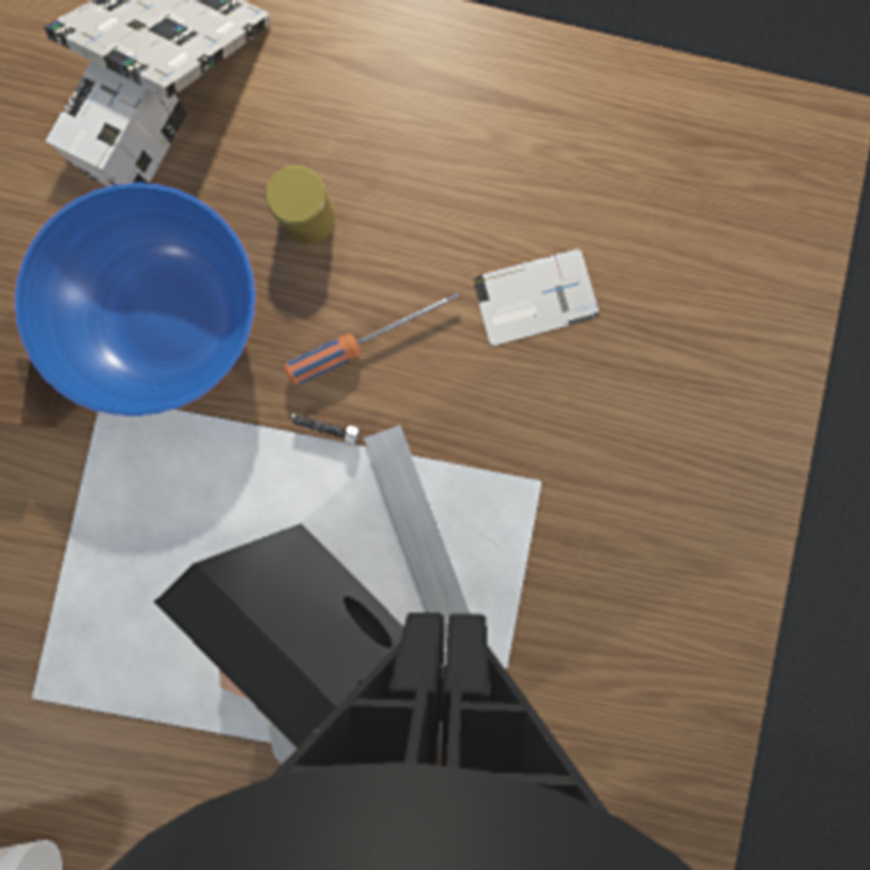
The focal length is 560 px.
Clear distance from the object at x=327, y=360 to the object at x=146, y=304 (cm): 3.2 centimetres
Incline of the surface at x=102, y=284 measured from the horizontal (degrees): 39°
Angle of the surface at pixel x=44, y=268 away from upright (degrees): 25°
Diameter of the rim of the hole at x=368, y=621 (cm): 4.3 centimetres
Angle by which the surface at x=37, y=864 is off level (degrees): 90°
